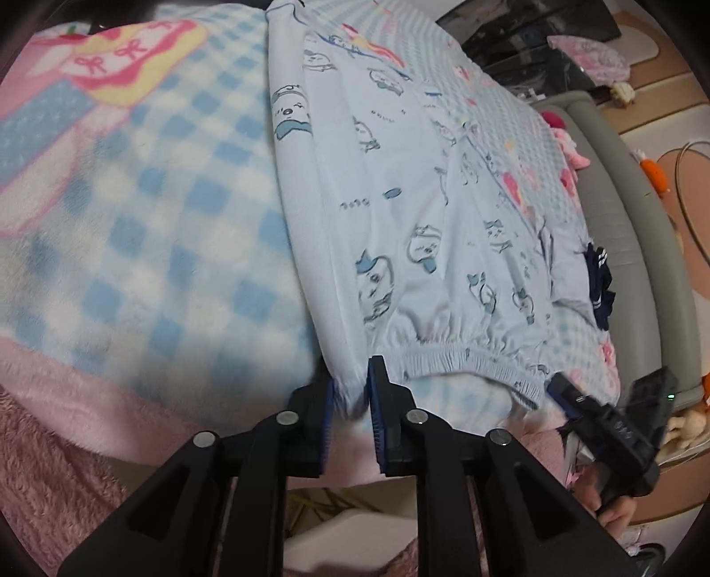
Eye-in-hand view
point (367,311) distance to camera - 139 millimeters
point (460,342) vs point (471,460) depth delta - 119 millimeters
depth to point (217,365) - 94 millimeters
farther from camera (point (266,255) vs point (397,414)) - Point (266,255)
